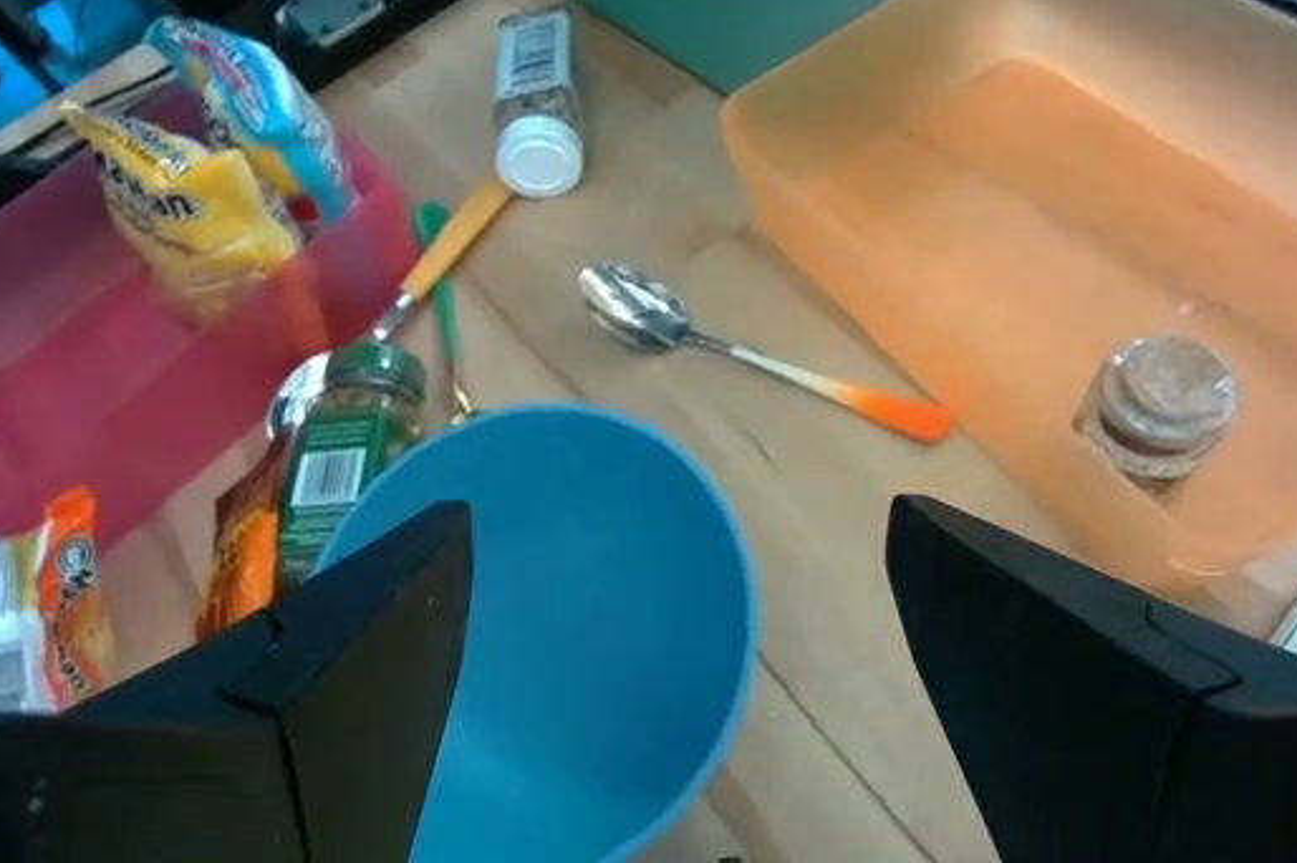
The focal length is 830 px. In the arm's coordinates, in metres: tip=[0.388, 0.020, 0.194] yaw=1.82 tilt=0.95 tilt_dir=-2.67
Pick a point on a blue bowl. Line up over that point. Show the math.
Blue bowl: at (551, 614)
Going straight down, the gripper lands at: (832, 762)
Offset right in the picture ≈ -0.097 m
Offset up in the picture ≈ 0.054 m
Picture right, in the arm's axes = (cos(yaw), sin(yaw)) = (cos(1.82), sin(1.82)) = (-0.247, 0.969)
Picture up, in the arm's axes = (-sin(yaw), cos(yaw)) = (-0.969, -0.247)
Move = offset right × picture right + offset up × picture up = -0.097 × (-0.247, 0.969) + 0.054 × (-0.969, -0.247) = (-0.028, -0.107) m
Target = tip + move = (0.388, 0.020) + (-0.028, -0.107) = (0.360, -0.087) m
Length of the move = √((-0.028)² + (-0.107)²) = 0.111 m
Lined up before moving (within 0.02 m)? 0.111 ≥ 0.02, so no
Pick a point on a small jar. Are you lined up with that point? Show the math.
Small jar: at (1154, 407)
Going straight down, the gripper lands at: (832, 762)
Offset right in the picture ≈ 0.115 m
Offset up in the picture ≈ 0.090 m
Picture right, in the arm's axes = (cos(yaw), sin(yaw)) = (cos(1.82), sin(1.82)) = (-0.247, 0.969)
Picture up, in the arm's axes = (-sin(yaw), cos(yaw)) = (-0.969, -0.247)
Move = offset right × picture right + offset up × picture up = 0.115 × (-0.247, 0.969) + 0.090 × (-0.969, -0.247) = (-0.116, 0.089) m
Target = tip + move = (0.388, 0.020) + (-0.116, 0.089) = (0.272, 0.109) m
Length of the move = √((-0.116)² + 0.089²) = 0.146 m
Lined up (within 0.02 m)? 0.146 ≥ 0.02, so no
